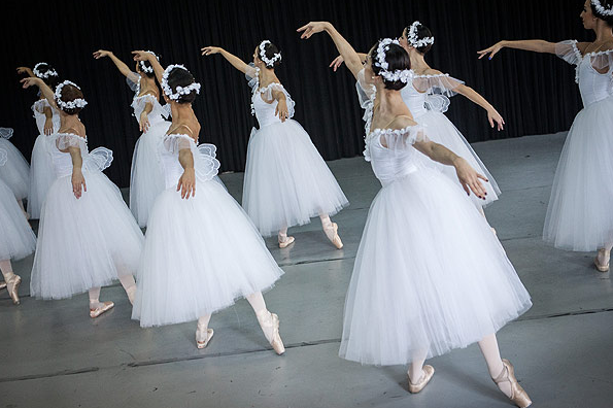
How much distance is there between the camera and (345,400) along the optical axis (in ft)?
9.46

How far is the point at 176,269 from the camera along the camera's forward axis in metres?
3.47

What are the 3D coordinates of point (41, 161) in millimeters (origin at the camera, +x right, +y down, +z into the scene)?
(-2811, -454, 7388)

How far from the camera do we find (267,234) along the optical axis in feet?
17.3

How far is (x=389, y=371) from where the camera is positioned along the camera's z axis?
3.09 m

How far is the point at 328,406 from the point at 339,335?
2.35 feet

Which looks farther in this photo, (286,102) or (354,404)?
(286,102)

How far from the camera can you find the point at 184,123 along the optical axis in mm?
3507

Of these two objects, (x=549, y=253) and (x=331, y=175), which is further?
(x=331, y=175)

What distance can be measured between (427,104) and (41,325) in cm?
301

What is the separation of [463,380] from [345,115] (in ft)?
21.2

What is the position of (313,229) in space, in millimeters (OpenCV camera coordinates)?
(60, 210, 5777)

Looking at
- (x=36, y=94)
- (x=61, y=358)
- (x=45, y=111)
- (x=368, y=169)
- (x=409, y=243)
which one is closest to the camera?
(x=409, y=243)

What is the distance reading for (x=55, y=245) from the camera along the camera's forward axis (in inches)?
169

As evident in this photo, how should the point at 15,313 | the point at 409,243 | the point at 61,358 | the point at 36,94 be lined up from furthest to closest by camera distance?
1. the point at 36,94
2. the point at 15,313
3. the point at 61,358
4. the point at 409,243

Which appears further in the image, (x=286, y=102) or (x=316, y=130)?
(x=316, y=130)

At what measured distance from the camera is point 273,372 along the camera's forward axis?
10.7 ft

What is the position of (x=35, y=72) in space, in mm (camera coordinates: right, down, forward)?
(-2607, -1264, 6696)

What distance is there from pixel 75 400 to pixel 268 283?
1057mm

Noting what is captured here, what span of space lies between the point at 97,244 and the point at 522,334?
252cm

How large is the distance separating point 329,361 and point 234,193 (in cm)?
459

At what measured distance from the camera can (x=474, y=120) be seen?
8.81m

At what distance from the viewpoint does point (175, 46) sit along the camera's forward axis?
29.8 ft
